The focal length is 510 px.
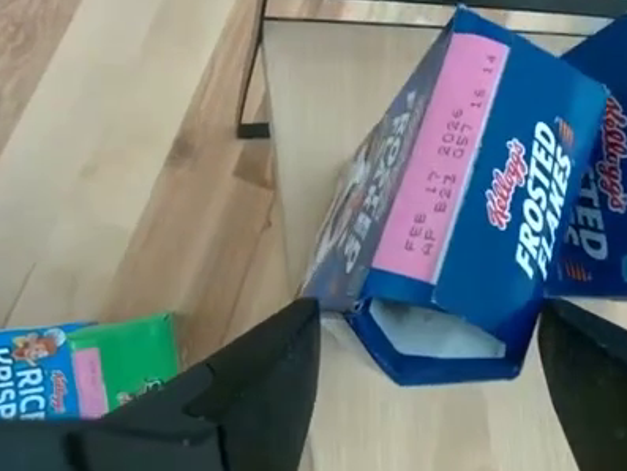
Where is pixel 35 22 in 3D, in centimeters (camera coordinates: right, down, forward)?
(-17.6, -13.7, 35.2)

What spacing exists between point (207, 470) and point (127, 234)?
31.1 centimetres

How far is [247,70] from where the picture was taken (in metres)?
0.355

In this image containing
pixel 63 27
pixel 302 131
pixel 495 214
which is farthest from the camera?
pixel 63 27

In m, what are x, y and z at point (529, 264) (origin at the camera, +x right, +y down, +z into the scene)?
(0.043, 0.006, 0.097)

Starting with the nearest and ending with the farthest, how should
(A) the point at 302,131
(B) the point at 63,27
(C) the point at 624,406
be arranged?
(C) the point at 624,406 → (A) the point at 302,131 → (B) the point at 63,27

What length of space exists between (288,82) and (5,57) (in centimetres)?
22.1

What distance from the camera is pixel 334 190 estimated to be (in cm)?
22.2

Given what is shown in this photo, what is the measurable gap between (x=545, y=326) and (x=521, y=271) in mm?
13

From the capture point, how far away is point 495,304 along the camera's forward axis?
0.307 ft

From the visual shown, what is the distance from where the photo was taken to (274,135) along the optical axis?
0.225 metres

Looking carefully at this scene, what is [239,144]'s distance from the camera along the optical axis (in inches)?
14.52

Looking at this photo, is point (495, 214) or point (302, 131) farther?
point (302, 131)

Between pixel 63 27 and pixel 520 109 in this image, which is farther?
pixel 63 27

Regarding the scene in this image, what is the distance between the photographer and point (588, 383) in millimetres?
80

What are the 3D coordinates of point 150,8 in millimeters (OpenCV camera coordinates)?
(-110, -156, 368)

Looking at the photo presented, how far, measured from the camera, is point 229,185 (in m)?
0.364

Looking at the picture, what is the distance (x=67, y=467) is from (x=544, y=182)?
94 millimetres

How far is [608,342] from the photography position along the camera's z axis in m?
0.077

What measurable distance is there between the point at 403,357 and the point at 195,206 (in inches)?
10.86

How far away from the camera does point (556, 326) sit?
92 mm

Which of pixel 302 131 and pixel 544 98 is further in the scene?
pixel 302 131

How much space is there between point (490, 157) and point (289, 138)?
135 mm
